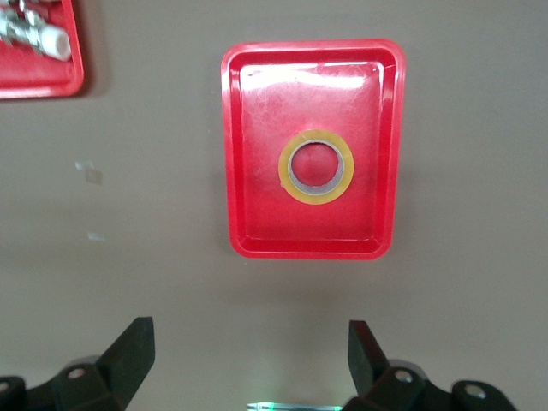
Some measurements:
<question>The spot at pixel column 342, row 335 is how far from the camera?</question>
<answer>Approx. 61.4 centimetres.</answer>
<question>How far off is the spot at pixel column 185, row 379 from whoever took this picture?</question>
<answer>Approx. 67.0 centimetres.</answer>
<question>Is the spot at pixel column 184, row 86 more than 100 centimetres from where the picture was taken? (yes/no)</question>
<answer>No.</answer>
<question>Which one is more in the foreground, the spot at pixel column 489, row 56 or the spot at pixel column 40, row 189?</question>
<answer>The spot at pixel column 489, row 56.</answer>
